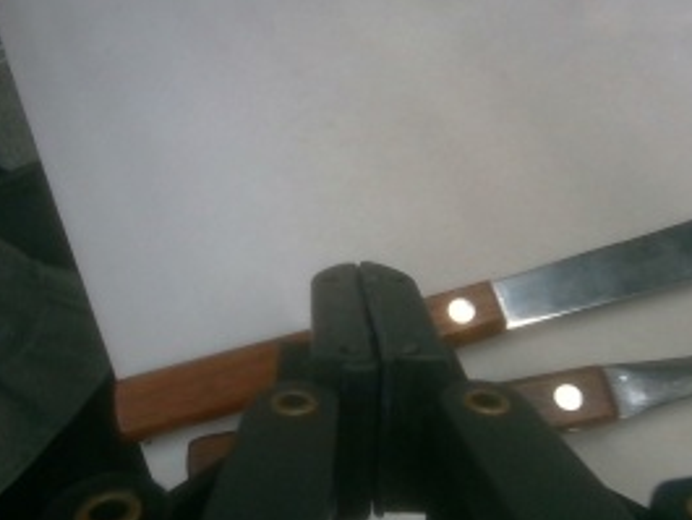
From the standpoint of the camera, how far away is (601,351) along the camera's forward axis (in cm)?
14.4

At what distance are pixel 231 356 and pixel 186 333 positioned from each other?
2.1 centimetres

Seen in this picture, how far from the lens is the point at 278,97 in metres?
0.19

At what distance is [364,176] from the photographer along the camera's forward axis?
0.17 meters

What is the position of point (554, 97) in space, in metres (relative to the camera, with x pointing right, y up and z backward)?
(0.063, 0.049, -0.177)

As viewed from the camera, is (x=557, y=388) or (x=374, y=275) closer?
(x=374, y=275)

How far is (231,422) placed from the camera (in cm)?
14.0

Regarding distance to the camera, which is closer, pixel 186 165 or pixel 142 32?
pixel 186 165

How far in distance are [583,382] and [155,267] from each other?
0.12 meters

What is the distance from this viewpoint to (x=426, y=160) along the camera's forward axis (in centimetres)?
17.1

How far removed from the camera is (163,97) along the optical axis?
0.19 metres

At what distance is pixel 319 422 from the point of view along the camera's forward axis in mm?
65

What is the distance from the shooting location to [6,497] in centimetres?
16.6

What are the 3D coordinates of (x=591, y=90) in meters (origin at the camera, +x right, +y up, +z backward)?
(0.074, 0.051, -0.177)

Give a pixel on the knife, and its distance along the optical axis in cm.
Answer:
[617, 270], 14.8 cm

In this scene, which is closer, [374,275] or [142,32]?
[374,275]

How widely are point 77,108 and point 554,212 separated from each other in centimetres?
15.9

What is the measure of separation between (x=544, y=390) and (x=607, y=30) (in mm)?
122
